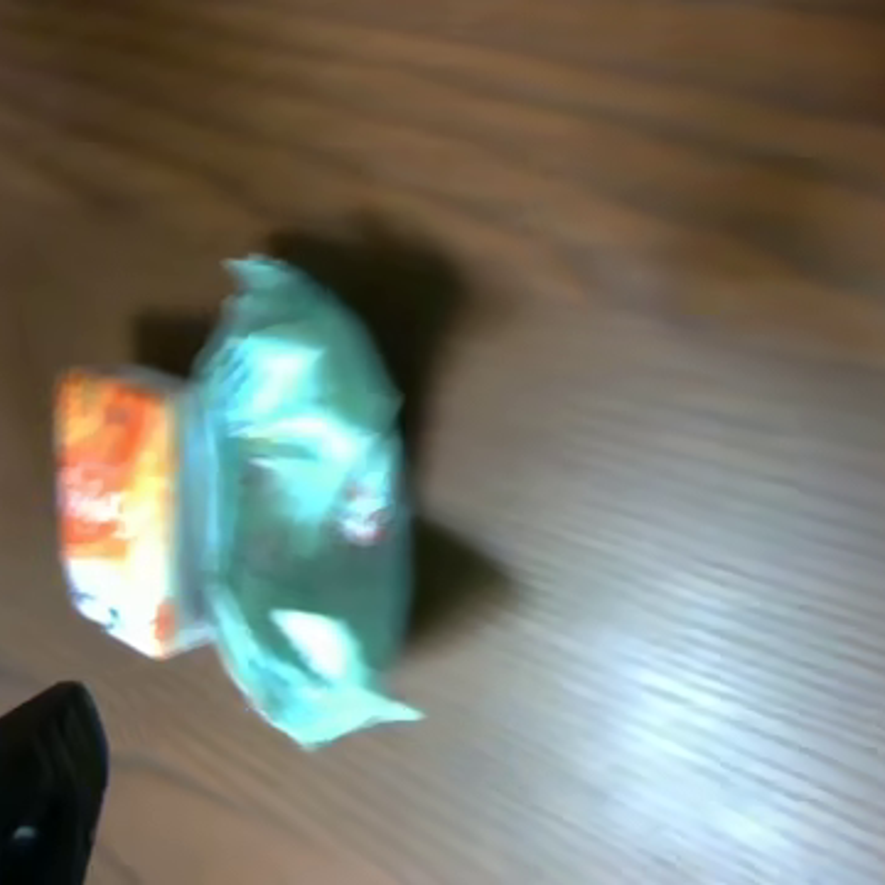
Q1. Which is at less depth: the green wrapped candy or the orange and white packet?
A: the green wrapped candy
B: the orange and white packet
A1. A

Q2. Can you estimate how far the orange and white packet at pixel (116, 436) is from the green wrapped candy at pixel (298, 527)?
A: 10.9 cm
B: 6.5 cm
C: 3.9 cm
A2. B

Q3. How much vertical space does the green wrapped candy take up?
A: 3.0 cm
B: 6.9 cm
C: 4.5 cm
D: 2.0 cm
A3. C

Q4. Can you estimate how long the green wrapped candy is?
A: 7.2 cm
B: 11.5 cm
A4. B

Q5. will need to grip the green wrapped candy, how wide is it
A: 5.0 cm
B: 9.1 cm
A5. A

